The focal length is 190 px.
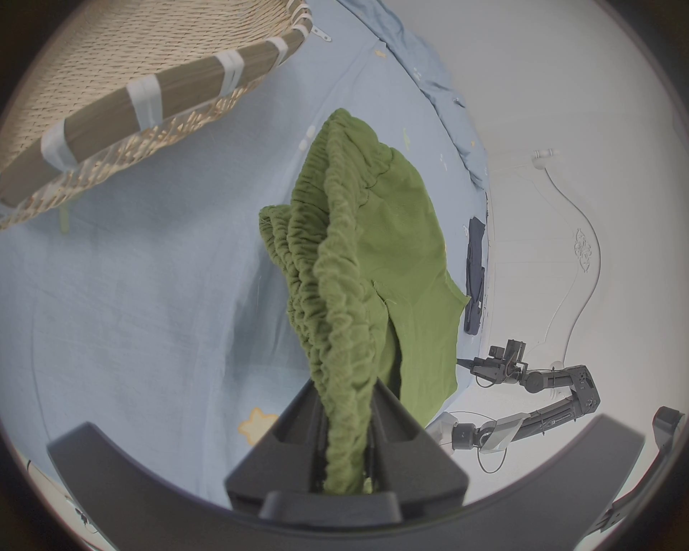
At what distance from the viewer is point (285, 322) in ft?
0.457

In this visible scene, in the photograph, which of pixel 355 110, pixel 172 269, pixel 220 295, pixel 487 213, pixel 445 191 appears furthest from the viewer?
pixel 487 213

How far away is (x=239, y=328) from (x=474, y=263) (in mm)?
700

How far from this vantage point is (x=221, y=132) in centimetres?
9.8

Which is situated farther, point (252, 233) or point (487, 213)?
point (487, 213)

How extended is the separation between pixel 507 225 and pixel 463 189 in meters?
0.612

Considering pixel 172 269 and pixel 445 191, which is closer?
pixel 172 269

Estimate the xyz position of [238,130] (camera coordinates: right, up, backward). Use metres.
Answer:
(-0.080, 0.110, -0.106)

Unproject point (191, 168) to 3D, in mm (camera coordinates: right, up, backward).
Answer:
(-100, 70, -89)

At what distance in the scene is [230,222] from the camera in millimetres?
111

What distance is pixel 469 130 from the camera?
1.716 ft

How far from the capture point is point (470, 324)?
1.720ft

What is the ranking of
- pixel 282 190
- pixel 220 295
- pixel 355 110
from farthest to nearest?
pixel 355 110 > pixel 282 190 > pixel 220 295

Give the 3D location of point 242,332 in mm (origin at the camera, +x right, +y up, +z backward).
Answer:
(-71, -40, -117)

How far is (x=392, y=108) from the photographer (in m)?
0.251

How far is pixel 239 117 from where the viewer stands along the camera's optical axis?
10.4 centimetres

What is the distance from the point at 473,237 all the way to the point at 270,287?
2.257 feet

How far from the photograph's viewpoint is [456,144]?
1.744 feet

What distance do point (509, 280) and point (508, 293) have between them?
0.235 ft

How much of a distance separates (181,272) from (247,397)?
10.1 centimetres

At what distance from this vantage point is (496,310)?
798mm

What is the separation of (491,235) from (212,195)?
1262mm

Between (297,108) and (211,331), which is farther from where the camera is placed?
(297,108)
